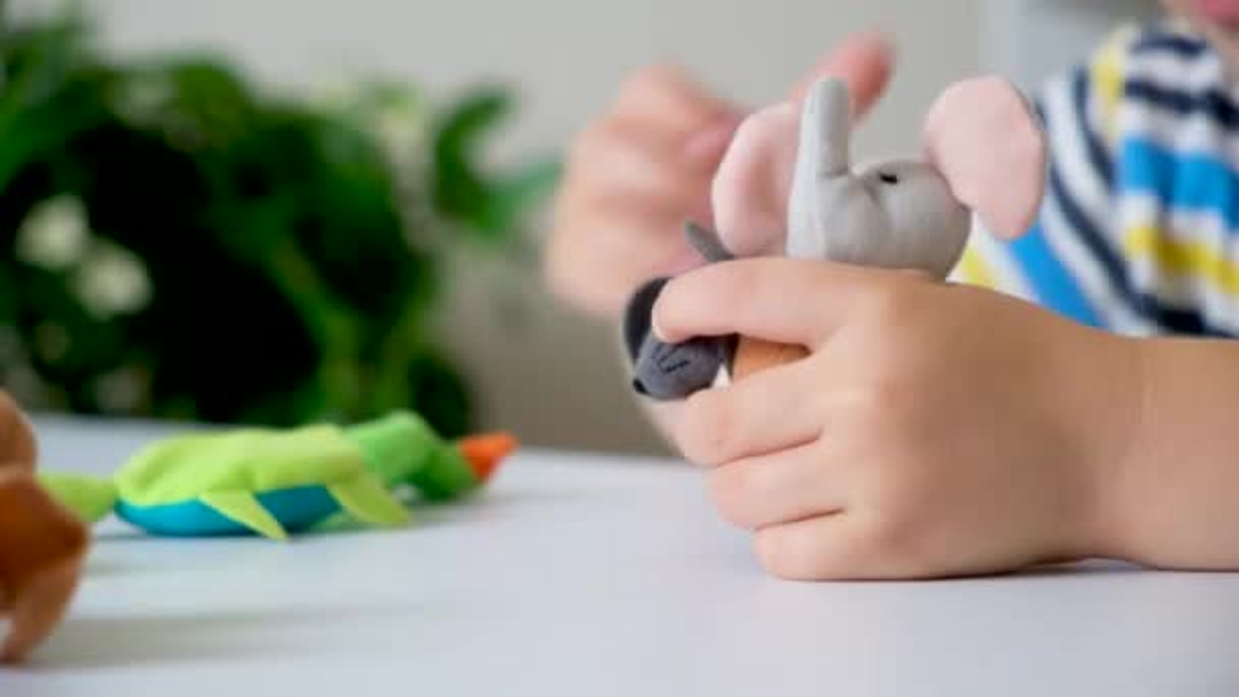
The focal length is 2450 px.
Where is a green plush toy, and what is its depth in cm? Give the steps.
Pixel: (284, 477)
Opposite edges: (60, 498), (512, 449)
Apparent span = √((512 − 60)² + (498 − 449)²) = 455 px
Physical span ≈ 11.5 cm
Distance from the camera = focal length × physical span ÷ apparent span = 2450 × 11.5 ÷ 455 = 61.9 cm
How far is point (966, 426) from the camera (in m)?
0.522
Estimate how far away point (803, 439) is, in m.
0.537
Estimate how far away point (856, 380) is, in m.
0.523
